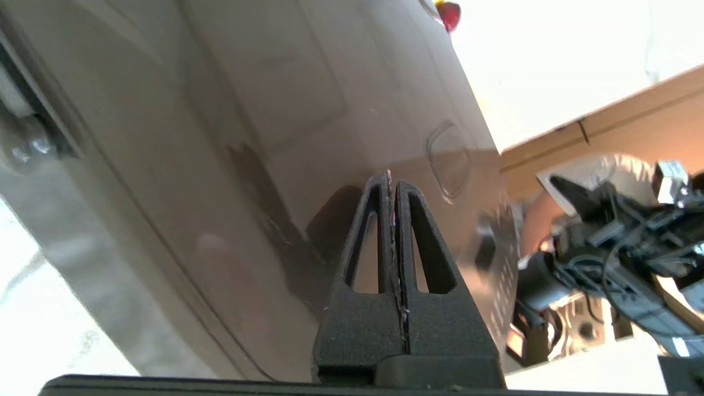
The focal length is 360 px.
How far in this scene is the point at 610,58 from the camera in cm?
77.0

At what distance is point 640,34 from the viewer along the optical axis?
0.74m

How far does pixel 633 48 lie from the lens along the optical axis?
2.476 ft

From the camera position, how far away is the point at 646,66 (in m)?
0.76

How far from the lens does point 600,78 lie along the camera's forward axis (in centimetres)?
78.3
